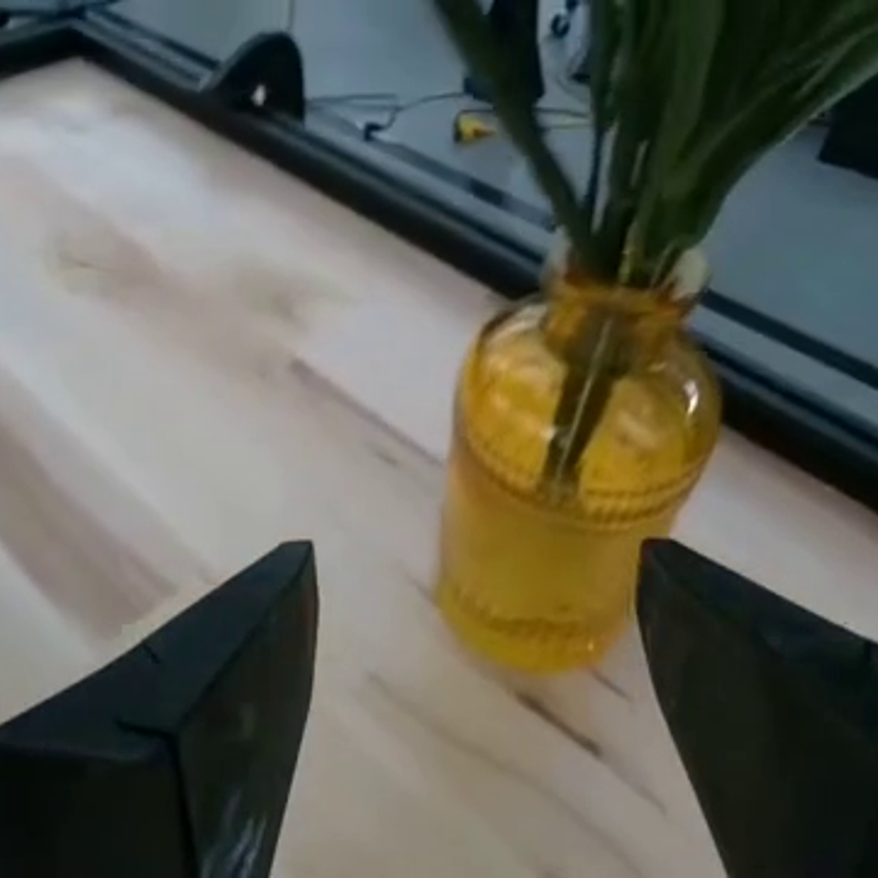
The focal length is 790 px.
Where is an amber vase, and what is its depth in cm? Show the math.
Location: (586, 398)
Edges: (453, 443), (701, 471)
Span in pixels = sqrt((701 - 453)^2 + (471 - 443)^2) = 250 px
Physical span ≈ 5.7 cm
Depth = focal length * physical span / span in pixels = 790 * 5.7 / 250 = 18.0 cm
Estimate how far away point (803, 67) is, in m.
0.125
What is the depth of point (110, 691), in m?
0.064
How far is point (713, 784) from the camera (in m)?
0.085
